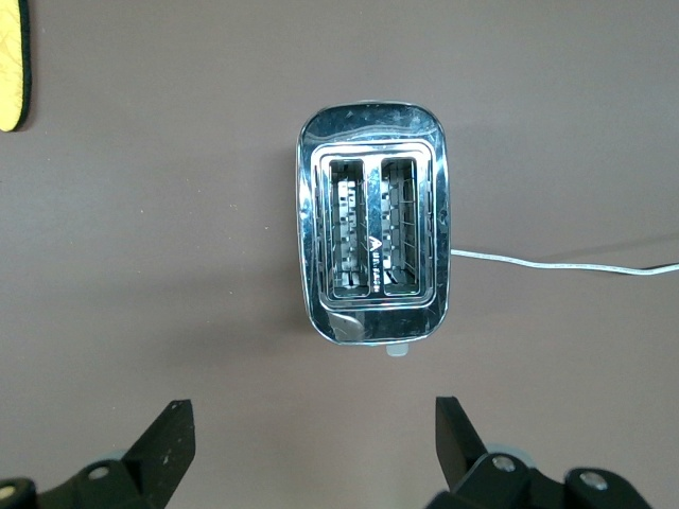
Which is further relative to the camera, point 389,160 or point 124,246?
point 124,246

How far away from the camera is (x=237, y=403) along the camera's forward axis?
628mm

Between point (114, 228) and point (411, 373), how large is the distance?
0.49m

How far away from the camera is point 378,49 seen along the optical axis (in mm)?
568

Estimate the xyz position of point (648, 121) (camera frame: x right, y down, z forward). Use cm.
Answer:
(43.7, -19.2, 57.9)

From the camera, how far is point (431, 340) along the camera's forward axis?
617mm

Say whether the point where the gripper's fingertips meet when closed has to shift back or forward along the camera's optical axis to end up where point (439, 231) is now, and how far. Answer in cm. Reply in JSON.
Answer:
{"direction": "forward", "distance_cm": 25.9}

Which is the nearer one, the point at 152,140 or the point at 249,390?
the point at 152,140

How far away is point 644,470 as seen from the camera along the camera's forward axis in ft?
2.11

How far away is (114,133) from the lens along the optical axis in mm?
579

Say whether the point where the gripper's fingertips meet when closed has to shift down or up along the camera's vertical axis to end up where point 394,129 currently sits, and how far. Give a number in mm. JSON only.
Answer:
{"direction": "up", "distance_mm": 184}

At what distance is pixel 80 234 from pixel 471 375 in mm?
619

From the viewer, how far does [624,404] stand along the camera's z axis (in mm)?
630

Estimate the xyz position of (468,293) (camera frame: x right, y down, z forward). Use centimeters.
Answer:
(18.7, 5.5, 60.9)

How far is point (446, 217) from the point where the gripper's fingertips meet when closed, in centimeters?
29.9

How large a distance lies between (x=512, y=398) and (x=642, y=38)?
54.7cm

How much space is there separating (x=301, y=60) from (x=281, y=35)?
0.04 meters

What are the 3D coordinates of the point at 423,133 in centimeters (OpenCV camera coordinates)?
(8.0, -12.1, 40.3)

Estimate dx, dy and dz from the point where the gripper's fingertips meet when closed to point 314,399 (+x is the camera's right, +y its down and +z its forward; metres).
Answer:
(-0.031, 0.160, 0.464)

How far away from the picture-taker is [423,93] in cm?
57.5

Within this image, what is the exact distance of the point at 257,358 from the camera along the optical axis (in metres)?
0.62

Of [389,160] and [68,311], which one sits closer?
[389,160]

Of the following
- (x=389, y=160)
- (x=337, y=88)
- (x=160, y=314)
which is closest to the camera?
(x=389, y=160)

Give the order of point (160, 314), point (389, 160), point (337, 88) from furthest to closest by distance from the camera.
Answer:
point (160, 314)
point (337, 88)
point (389, 160)

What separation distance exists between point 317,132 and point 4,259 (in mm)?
523

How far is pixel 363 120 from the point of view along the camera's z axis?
0.40 meters

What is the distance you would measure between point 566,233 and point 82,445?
0.80 metres
